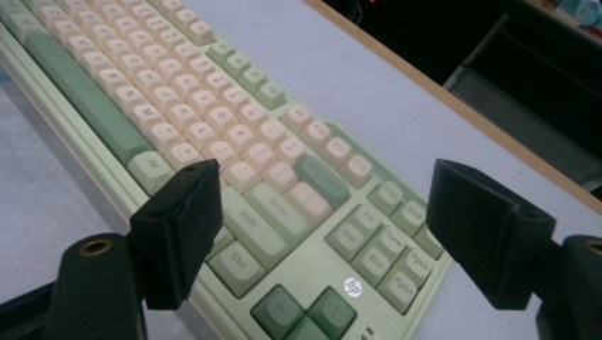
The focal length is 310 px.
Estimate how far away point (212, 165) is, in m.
0.096
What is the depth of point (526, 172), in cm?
36.1
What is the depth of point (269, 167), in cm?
18.9
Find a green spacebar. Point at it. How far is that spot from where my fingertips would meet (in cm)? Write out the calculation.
Where the fingertips would meet: at (324, 187), depth ≈ 11.2 cm
Green spacebar: at (122, 138), depth ≈ 16.9 cm
Ahead = object depth - fingertip depth = 16.9 - 11.2 = 5.7 cm
Right of the fingertips ≈ -10.7 cm
Down from the fingertips ≈ -2.4 cm
Distance = sqrt(ahead^2 + right^2 + down^2) = sqrt(5.7^2 + (-10.7)^2 + (-2.4)^2) = 12.4 cm
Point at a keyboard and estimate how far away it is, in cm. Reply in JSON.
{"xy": [155, 99], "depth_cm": 19.6}
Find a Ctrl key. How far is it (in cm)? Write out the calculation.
Pixel: (234, 265)
Opposite edges: (221, 251), (252, 285)
Span in pixels = sqrt((252 - 221)^2 + (285 - 251)^2) = 46 px
Physical span ≈ 2.1 cm
Depth = focal length * physical span / span in pixels = 310 * 2.1 / 46 = 14.2 cm
